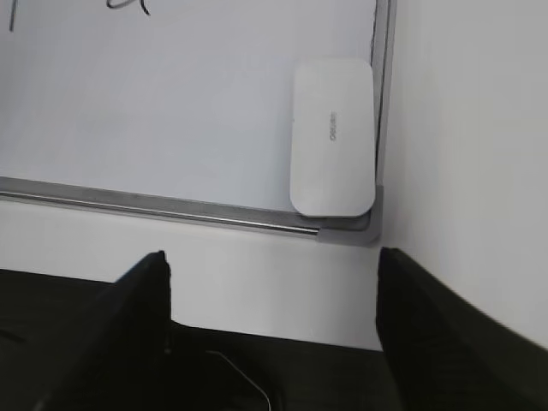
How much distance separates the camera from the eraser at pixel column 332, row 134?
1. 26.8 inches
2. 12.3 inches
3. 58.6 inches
2

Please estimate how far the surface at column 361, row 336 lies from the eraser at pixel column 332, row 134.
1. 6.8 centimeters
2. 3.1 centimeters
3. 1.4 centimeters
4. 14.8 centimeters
4

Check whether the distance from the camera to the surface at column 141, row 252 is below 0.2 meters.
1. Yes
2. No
2

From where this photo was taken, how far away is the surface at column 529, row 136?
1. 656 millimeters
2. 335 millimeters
2

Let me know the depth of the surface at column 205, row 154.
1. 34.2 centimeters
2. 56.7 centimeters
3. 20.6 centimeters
1

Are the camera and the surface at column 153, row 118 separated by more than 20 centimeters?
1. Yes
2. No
1

